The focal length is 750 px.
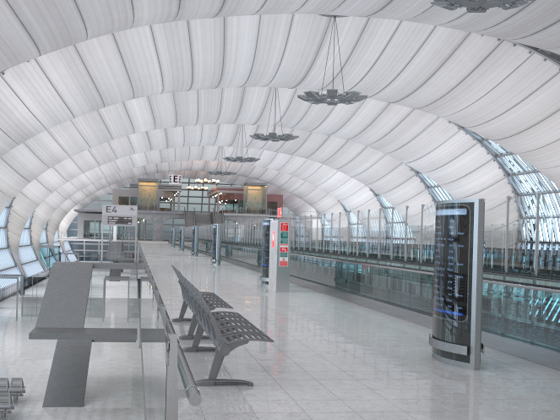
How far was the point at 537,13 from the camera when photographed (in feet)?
111

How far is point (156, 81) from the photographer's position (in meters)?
48.1

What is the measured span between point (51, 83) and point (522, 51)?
93.4 feet

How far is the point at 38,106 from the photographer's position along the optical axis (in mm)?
45334

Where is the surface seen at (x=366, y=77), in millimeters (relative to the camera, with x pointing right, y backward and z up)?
(5733, -50233, 8761)

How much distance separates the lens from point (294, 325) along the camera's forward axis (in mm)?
11818

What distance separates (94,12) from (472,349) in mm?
25379

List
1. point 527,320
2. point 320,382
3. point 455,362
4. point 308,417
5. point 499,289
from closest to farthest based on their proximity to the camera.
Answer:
point 308,417 < point 320,382 < point 455,362 < point 527,320 < point 499,289

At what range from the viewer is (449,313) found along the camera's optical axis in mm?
8598

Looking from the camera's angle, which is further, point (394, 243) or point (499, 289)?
point (394, 243)

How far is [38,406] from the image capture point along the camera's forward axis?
86.5 ft

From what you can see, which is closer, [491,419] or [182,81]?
[491,419]

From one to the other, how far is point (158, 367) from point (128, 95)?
4774cm

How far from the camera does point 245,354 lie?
28.9 feet

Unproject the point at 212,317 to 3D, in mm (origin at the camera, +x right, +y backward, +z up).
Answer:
(-615, -6757, -975)

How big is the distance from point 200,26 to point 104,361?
784 inches

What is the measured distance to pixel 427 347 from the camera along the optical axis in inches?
389

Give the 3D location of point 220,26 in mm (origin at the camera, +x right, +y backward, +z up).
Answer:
(-3512, -43930, 10674)

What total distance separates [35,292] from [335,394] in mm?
48004

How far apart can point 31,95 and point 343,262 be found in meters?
32.3

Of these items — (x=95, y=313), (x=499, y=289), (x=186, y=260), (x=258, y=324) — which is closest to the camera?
(x=499, y=289)

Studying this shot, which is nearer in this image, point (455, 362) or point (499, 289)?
point (455, 362)

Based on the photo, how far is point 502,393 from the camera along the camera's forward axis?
23.2 feet
